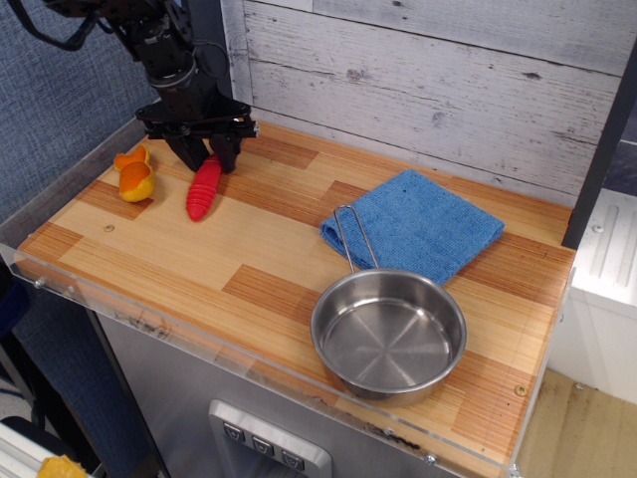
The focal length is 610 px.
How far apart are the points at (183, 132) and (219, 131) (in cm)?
3.7
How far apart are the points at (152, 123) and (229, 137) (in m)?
0.073
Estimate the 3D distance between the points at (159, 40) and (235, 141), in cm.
12.6
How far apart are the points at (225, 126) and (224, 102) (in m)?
0.020
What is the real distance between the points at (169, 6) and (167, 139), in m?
0.130
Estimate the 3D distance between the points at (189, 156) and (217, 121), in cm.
4.9
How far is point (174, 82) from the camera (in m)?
0.456
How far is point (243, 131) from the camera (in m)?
0.506
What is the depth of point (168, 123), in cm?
51.6
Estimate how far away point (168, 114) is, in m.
0.506
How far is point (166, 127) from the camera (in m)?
0.517
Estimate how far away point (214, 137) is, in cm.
50.4
